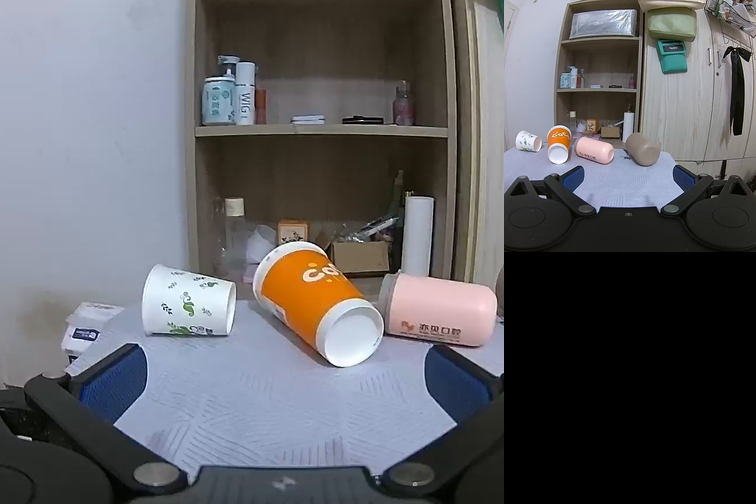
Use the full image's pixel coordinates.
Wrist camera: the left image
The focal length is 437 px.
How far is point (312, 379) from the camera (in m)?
0.344
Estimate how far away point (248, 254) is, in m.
0.968
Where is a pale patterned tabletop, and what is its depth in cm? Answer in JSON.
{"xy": [276, 412], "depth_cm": 29.5}
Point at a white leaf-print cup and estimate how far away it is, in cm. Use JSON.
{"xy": [188, 310], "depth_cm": 39.4}
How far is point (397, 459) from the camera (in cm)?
23.8
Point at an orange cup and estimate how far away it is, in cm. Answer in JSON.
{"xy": [314, 313], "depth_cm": 36.6}
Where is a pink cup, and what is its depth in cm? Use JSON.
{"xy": [439, 316], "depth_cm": 38.6}
